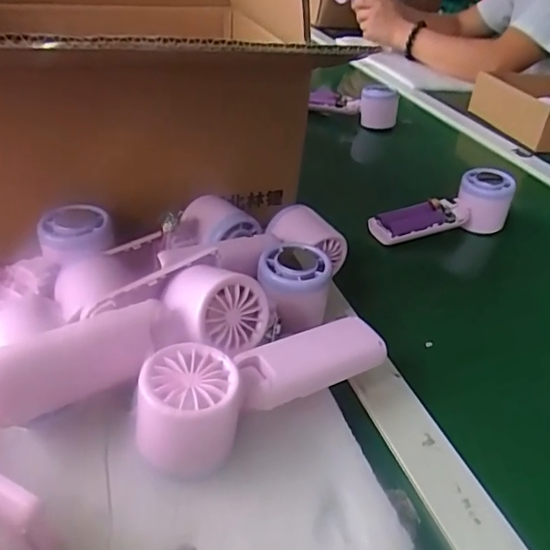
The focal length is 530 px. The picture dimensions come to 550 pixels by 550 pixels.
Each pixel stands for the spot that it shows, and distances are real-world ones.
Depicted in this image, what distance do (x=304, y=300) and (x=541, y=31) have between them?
982 mm

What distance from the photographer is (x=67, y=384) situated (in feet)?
0.95

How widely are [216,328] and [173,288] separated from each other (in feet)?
0.14

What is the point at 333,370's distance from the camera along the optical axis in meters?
0.33

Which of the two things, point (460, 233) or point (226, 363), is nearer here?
point (226, 363)

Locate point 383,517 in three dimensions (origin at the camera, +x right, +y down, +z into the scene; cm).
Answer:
(5.9, 13.2, 28.8)

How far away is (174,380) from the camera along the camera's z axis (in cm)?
28.0

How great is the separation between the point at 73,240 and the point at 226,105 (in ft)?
0.56

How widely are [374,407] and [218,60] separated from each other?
271 mm

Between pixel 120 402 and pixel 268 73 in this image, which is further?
pixel 268 73

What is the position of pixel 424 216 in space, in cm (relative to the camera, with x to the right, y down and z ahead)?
(15.5, -6.1, 55.5)

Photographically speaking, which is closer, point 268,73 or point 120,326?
point 120,326

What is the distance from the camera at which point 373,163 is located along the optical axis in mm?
853

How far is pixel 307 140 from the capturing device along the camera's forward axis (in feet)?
2.77

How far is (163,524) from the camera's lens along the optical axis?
10.85 inches

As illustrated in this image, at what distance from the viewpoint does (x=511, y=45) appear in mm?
1042

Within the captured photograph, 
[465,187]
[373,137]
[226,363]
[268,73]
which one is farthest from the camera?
[373,137]

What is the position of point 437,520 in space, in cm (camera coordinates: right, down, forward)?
(9.3, 14.1, 30.5)

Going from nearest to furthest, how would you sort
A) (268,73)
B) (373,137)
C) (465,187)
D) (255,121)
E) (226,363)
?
1. (226,363)
2. (268,73)
3. (255,121)
4. (465,187)
5. (373,137)

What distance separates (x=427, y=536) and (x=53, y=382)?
8.70 inches

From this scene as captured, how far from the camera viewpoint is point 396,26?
119.7cm

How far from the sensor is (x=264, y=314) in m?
0.35

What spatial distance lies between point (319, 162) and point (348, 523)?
0.66m
